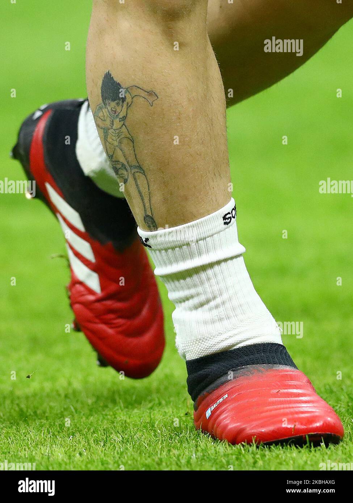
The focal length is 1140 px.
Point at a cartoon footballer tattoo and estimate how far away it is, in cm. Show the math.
Pixel: (122, 138)
Edge pixels: (109, 71), (149, 229)
Size in the image = √((149 − 109)² + (229 − 71)²) = 163 px
Real size ≈ 14.4 cm
Distance = focal length × real size / size in the image = 1140 × 14.4 / 163 = 100.7 cm
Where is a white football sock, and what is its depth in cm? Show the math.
Pixel: (210, 286)
Edge pixels: (184, 225), (235, 346)
Size in the image = √((235 − 184)² + (346 − 225)²) = 131 px
Real size ≈ 11.7 cm
Distance = focal length × real size / size in the image = 1140 × 11.7 / 131 = 101.8 cm
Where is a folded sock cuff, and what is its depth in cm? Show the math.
Pixel: (194, 242)
Edge pixels: (151, 255), (236, 229)
Size in the image = √((236 − 151)² + (255 − 229)²) = 89 px
Real size ≈ 7.8 cm
Distance = focal length × real size / size in the image = 1140 × 7.8 / 89 = 99.9 cm
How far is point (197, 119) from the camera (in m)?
0.982
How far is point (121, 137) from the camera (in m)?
0.995
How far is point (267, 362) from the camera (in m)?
1.012
